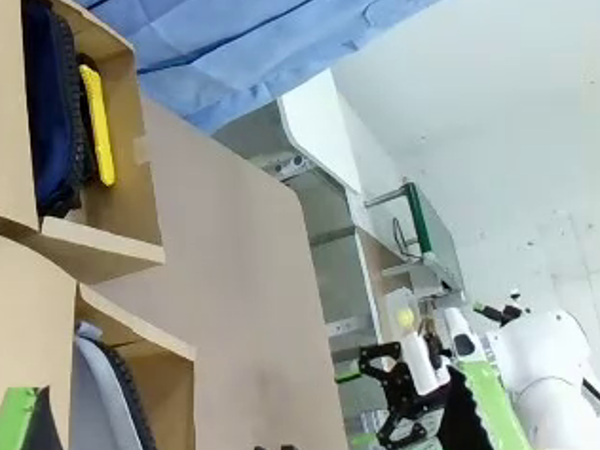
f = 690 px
> In terms of depth, which comes first from the camera: the point at <29, 2> or the point at <348, 325>? Answer in a sentence.
Between the point at <29, 2> and the point at <348, 325>, the one closer to the camera is the point at <29, 2>.
> What depth does the camera see the point at <488, 441> at? Answer in a sentence.
The distance from the camera to the point at <488, 441> comes out to 0.11 m.
> Distance from camera to the point at <431, 44>: does it exceed 2 m?
Yes.
> how far is it the point at <580, 143> to the point at <431, 44>
Answer in a sentence.
The point at <431, 44> lies at a distance from the point at <580, 143> of about 0.96 m.
> quick q: the point at <414, 118> under 2 m from the cam?
No.
